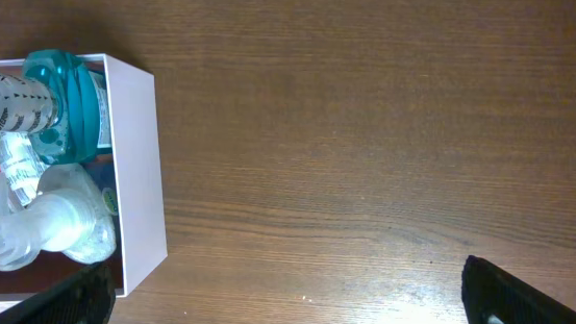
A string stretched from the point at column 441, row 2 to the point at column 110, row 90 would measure 0.313 meters.
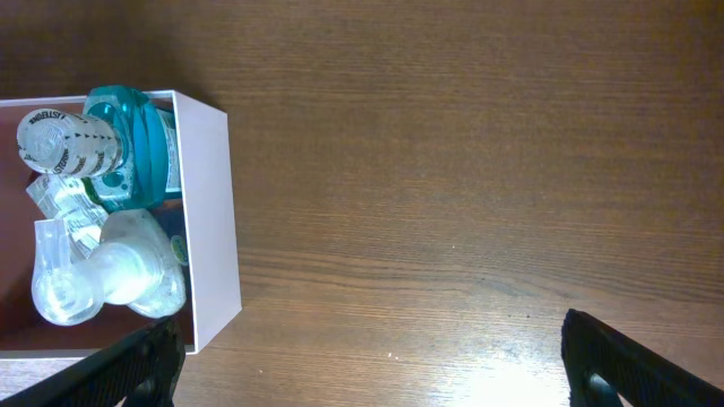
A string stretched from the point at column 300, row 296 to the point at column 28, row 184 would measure 0.278 meters.
